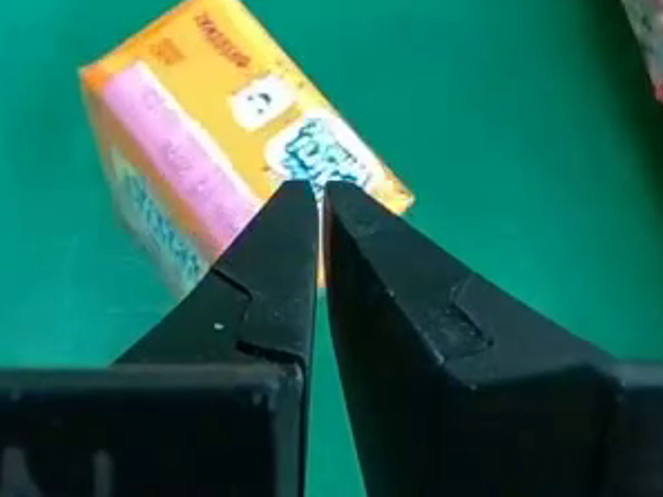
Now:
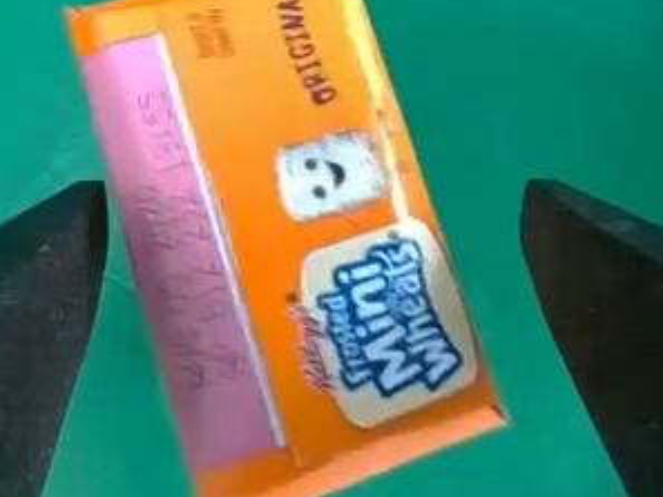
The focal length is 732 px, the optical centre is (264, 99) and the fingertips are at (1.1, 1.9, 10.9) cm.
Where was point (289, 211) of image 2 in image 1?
[246, 126]
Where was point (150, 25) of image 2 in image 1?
[131, 59]
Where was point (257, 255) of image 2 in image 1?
[240, 158]
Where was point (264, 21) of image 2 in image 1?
[194, 35]
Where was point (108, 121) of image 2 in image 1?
[127, 118]
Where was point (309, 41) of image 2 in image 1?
[224, 36]
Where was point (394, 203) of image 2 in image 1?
[302, 103]
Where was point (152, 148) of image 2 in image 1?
[158, 120]
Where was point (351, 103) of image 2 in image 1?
[260, 60]
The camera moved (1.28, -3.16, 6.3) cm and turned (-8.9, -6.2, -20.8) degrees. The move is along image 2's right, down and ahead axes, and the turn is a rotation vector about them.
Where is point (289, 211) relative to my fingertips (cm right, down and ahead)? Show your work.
Same point in image 1: (246, 126)
Lens distortion: small
With the camera's turn undone = (246, 126) rotated by (8.9, 6.2, 20.8) degrees = (336, 20)
Parallax in y = 20 - 211 = -191 px
Pixels from centre = 20 - 99 = -79 px
Depth = (focal length × move down - pixels from centre × move ahead) / parallax = (732 × (-3.16) - (-79) × 6.3) / (-191) = (-2313.12 - (-497.7)) / (-191) = -1815.42 / (-191) = 9.5 cm
Right of the camera = (x - centre x) × depth / focal length = (289 - 264) × 9.5 / 732 = 0.3 cm
Down from the camera = (y - centre y) × depth / focal length = (211 - 99) × 9.5 / 732 = 1.5 cm
From the fingertips = (right, down, depth) - fingertips = (0.3, 1.5, 9.5) - (1.1, 1.9, 10.9) = (-0.8, -0.4, -1.4) cm
Between the fingers? yes
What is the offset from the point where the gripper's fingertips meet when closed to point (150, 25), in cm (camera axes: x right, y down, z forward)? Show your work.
Same point in image 1: (131, 59)
Lens distortion: small
With the camera's turn undone = (131, 59) rotated by (8.9, 6.2, 20.8) degrees = (251, -85)
Parallax in y = -85 - 25 = -110 px
Pixels from centre = -85 - 99 = -184 px
Depth = (focal length × move down - pixels from centre × move ahead) / parallax = (732 × (-3.16) - (-184) × 6.3) / (-110) = (-2313.12 - (-1159.2)) / (-110) = -1153.92 / (-110) = 10.5 cm
Right of the camera = (x - centre x) × depth / focal length = (150 - 264) × 10.5 / 732 = -1.6 cm
Down from the camera = (y - centre y) × depth / focal length = (25 - 99) × 10.5 / 732 = -1.1 cm
From the fingertips = (right, down, depth) - fingertips = (-1.6, -1.1, 10.5) - (1.1, 1.9, 10.9) = (-2.7, -3.0, -0.4) cm
Between the fingers? no
